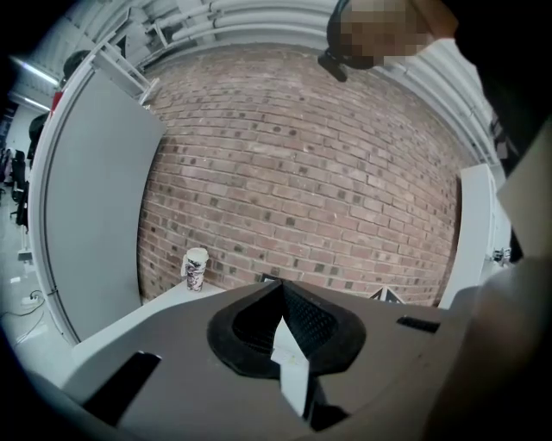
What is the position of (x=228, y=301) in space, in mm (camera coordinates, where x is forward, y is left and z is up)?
(70, 31, -52)

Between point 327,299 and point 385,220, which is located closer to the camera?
point 327,299

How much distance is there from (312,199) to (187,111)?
883 millimetres

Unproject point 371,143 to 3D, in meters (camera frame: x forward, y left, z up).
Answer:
(0.531, -0.470, 0.388)

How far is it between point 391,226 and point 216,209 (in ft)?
2.757

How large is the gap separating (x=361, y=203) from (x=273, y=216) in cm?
40.4

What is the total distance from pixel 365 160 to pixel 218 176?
69.6 centimetres

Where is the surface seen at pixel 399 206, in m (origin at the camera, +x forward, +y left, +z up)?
(0.532, -0.622, 0.065)

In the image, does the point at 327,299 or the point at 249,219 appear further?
the point at 249,219

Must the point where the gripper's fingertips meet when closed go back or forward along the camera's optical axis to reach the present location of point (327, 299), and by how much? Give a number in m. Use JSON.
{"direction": "back", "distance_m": 0.036}

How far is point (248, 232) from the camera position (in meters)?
0.547

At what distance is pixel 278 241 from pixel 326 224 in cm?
21.9

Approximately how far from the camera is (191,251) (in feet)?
1.505

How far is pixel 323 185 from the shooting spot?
1.766 ft

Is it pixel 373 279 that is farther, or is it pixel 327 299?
pixel 373 279

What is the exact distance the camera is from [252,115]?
53.9 cm

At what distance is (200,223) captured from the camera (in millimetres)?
549

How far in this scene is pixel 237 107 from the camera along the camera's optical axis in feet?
1.768

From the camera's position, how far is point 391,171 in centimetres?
53.1

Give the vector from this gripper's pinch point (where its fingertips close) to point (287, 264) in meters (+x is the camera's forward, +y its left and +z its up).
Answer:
(0.434, -0.027, -0.147)

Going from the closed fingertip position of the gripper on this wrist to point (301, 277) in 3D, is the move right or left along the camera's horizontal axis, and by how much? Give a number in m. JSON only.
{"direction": "right", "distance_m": 0.089}

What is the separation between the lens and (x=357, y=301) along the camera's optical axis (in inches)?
2.70

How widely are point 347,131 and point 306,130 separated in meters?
0.210

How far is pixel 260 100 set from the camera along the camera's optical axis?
537 mm

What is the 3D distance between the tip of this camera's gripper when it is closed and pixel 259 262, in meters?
0.467
